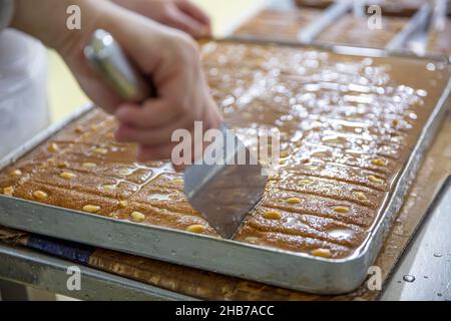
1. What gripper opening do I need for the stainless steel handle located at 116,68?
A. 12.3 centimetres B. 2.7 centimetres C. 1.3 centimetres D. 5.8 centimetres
B. 2.7 centimetres
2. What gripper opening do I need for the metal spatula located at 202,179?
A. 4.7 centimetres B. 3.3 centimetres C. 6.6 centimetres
C. 6.6 centimetres
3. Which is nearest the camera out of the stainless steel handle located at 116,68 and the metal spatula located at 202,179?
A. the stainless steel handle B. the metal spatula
A. the stainless steel handle
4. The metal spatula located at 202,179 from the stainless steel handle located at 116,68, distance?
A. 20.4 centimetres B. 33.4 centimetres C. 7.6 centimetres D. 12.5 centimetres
A. 20.4 centimetres
